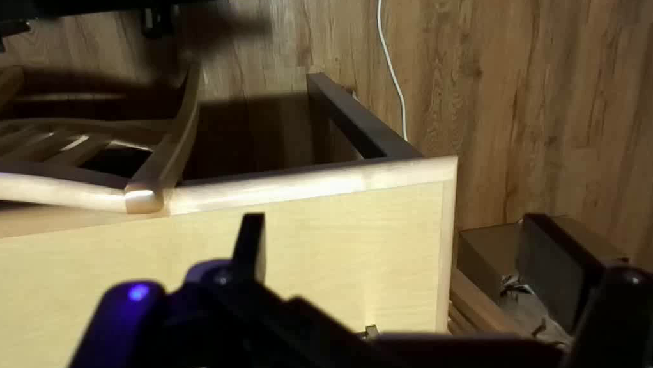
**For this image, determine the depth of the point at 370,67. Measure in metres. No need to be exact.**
1.47 metres

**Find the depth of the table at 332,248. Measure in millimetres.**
619 millimetres

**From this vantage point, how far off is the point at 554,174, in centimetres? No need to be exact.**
182 centimetres

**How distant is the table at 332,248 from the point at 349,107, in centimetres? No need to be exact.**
50 centimetres

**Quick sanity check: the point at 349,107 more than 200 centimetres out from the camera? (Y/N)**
N

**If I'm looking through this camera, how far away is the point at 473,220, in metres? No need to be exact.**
1.82 metres

